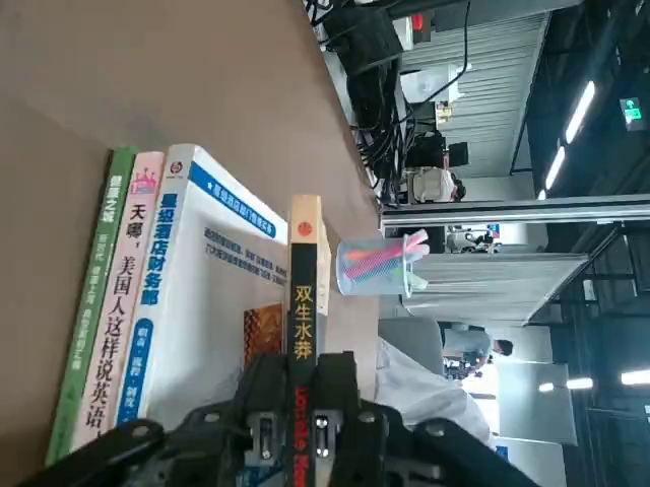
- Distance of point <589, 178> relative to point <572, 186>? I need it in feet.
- 1.1 feet
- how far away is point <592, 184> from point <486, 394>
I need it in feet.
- 11.4 feet
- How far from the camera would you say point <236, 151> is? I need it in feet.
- 1.0 feet
